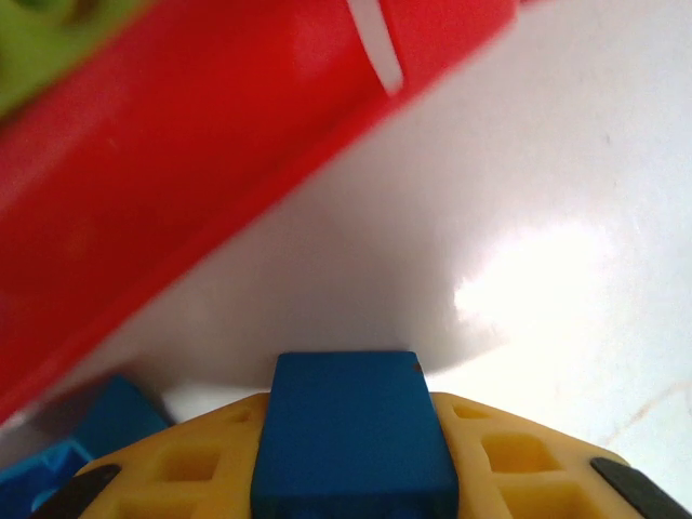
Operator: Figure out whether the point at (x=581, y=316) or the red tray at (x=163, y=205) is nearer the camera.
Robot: The red tray at (x=163, y=205)
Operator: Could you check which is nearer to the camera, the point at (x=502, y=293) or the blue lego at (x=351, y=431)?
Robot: The blue lego at (x=351, y=431)
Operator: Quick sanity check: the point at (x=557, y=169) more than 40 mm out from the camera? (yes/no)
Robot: Yes
